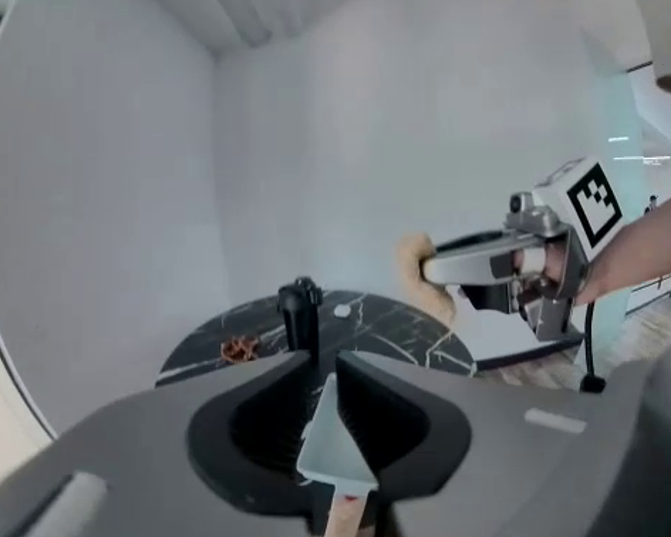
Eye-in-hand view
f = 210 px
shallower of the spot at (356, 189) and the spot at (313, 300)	the spot at (313, 300)
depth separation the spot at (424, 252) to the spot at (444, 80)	23.1 inches
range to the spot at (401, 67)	30.6 inches
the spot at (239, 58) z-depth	32.0 inches
